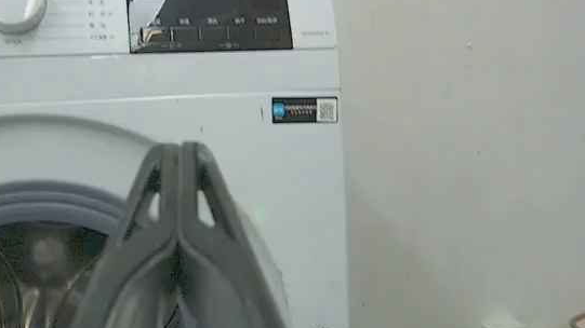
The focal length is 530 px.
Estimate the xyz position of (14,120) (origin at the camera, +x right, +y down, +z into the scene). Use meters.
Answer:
(-0.236, -0.036, 0.417)

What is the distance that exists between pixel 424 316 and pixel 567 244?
0.403 metres

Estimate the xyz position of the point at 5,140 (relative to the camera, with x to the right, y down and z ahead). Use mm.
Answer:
(-244, -18, 418)

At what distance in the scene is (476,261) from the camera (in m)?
1.313

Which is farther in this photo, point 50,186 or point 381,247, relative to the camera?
point 381,247

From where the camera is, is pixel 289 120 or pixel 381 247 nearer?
pixel 289 120

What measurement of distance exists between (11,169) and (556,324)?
4.506 feet

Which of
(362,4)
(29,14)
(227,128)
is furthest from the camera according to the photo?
(362,4)

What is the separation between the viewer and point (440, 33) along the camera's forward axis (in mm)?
1189

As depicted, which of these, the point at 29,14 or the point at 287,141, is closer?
the point at 29,14

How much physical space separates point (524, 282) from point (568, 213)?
194 mm

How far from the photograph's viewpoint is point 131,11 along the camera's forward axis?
0.447 metres

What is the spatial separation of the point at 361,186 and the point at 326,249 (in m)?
0.644

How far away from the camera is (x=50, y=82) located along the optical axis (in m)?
0.420

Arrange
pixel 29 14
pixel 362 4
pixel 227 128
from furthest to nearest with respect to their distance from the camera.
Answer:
pixel 362 4
pixel 227 128
pixel 29 14

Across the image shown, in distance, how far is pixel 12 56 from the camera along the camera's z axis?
40.8 cm

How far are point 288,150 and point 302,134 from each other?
0.021 meters

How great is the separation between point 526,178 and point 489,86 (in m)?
0.238

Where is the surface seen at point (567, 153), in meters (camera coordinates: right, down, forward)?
(0.629, -0.027, 1.358)

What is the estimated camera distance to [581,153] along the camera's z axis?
137.3cm

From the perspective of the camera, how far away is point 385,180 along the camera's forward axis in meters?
1.194

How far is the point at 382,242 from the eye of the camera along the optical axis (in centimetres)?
121.2

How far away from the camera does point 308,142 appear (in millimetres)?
512
